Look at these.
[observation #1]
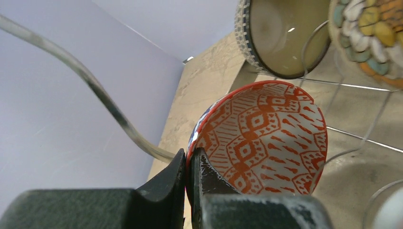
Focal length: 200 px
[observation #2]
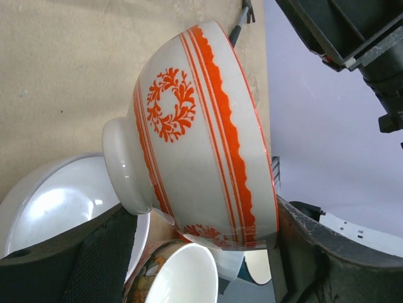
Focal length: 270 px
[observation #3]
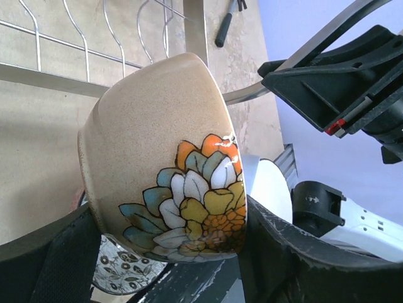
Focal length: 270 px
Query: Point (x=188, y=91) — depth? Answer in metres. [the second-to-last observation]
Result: 0.091
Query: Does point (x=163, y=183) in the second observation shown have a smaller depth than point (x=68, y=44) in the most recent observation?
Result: yes
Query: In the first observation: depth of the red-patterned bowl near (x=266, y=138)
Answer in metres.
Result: 0.175
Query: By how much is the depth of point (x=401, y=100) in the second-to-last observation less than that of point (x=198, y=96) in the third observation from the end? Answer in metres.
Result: 0.233
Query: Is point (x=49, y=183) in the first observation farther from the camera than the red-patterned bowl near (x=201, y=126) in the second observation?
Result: yes
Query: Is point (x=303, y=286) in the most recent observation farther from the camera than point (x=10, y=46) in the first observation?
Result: no
